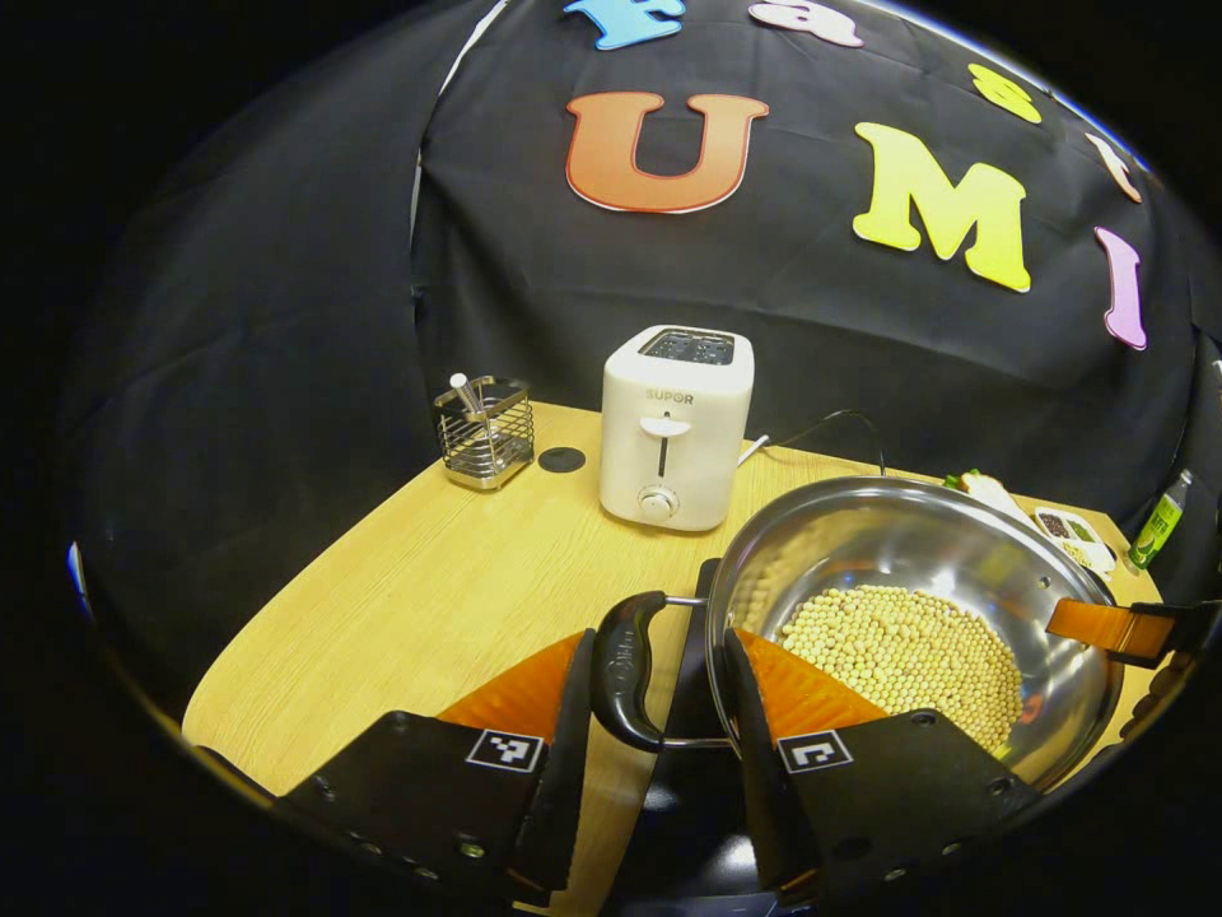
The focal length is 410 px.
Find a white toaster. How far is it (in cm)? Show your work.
Pixel: (679, 373)
Opposite edges: (603, 418), (742, 435)
Span in the image = sqrt((742 - 603)**2 + (435 - 418)**2) = 140 px
Physical span ~ 11.4 cm
Depth = focal length * physical span / span in the image = 410 * 11.4 / 140 = 33.4 cm
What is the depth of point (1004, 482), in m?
0.619
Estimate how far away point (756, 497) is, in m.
0.450
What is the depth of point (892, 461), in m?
0.654
